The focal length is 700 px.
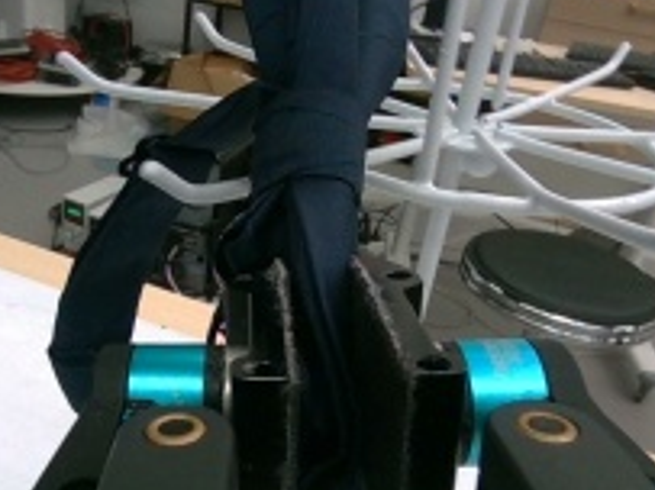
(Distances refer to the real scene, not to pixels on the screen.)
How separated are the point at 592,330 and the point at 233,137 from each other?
1.01 m

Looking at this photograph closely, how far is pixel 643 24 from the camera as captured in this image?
2243mm

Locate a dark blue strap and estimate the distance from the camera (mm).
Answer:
(304, 117), 118 mm

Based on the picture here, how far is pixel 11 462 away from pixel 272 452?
285mm

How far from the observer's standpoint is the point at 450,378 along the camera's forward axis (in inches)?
3.13

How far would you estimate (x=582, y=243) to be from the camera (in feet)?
4.28

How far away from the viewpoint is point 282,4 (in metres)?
0.12

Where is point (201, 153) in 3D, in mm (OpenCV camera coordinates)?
(-25, -18, 140)

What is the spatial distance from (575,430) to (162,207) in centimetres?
9.2

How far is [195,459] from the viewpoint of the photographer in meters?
0.06

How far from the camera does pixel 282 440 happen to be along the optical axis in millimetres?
80

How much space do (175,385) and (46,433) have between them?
0.959 ft

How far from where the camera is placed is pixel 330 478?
0.10 m

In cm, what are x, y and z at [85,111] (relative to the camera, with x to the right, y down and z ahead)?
(-94.2, -52.1, 267.0)

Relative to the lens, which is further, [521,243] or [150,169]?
[521,243]

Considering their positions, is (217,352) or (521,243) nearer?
(217,352)

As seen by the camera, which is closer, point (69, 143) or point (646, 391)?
point (646, 391)

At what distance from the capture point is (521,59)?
1500mm
